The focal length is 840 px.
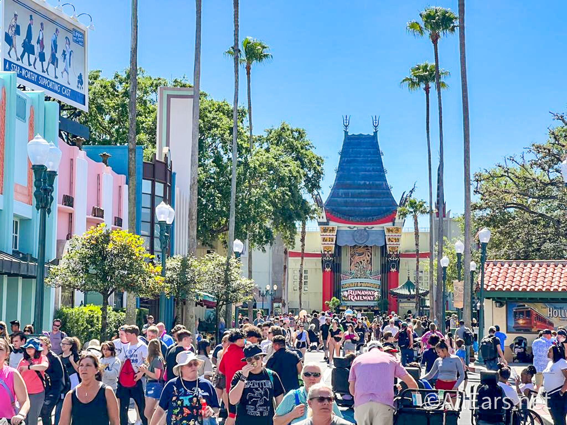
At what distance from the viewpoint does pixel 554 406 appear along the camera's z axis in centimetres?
1188

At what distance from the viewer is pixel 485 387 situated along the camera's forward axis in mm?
10555

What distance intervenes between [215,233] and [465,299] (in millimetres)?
23544

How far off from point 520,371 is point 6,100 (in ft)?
55.4

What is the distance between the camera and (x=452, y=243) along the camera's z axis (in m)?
77.1

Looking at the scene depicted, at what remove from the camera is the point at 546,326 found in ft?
93.4

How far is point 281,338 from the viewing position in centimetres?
1087

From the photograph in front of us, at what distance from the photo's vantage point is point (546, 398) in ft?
41.8

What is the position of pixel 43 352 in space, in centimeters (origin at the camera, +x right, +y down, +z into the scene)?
(-319, 187, 1119)

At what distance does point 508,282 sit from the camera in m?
28.9

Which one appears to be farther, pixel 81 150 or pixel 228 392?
pixel 81 150

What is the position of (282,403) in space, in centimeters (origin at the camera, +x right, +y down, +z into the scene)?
(-1, 177, 779)

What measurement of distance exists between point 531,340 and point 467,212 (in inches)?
198

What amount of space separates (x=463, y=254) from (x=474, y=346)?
35.0m

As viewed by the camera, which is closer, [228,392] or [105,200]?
[228,392]

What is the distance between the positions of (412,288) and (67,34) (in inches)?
1952

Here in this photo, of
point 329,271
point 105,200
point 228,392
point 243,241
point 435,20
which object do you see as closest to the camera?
point 228,392

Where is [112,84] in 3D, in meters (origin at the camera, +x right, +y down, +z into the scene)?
(-10.80, -8.07, 53.00)

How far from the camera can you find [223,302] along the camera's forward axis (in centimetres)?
3222

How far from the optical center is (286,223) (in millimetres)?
55000

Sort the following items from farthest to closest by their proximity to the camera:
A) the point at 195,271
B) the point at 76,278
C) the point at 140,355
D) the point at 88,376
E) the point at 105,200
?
the point at 105,200 > the point at 195,271 > the point at 76,278 > the point at 140,355 > the point at 88,376

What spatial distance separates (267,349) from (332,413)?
816 cm

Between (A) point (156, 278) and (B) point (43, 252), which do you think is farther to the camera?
(A) point (156, 278)
